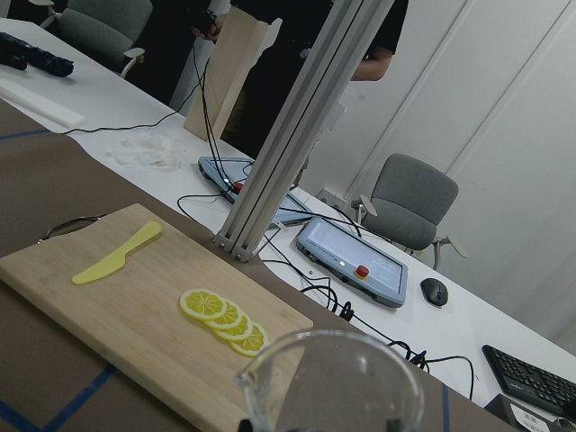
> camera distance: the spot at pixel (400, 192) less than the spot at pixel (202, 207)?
No.
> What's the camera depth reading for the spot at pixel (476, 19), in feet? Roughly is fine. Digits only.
7
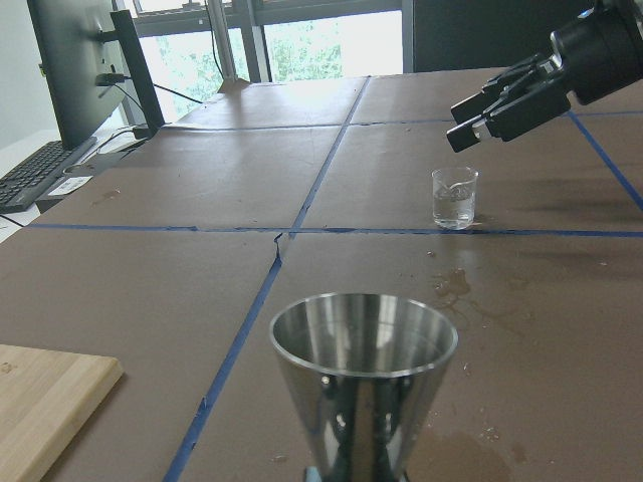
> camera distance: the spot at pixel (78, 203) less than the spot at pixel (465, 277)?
No.
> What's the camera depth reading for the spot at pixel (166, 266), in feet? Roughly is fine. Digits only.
2
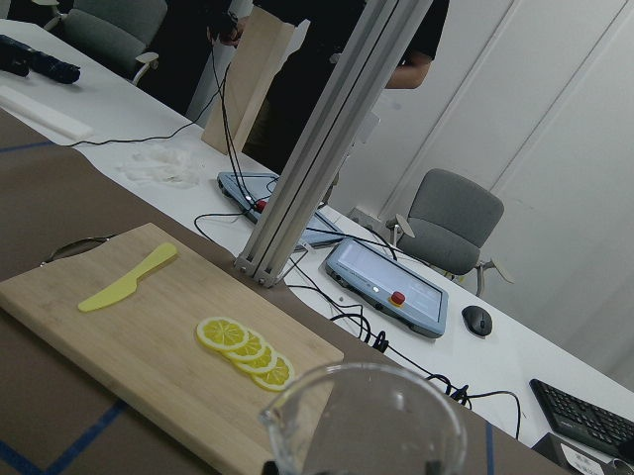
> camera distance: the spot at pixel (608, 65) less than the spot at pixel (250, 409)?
No.
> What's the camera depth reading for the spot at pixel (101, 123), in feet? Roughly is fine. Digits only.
4
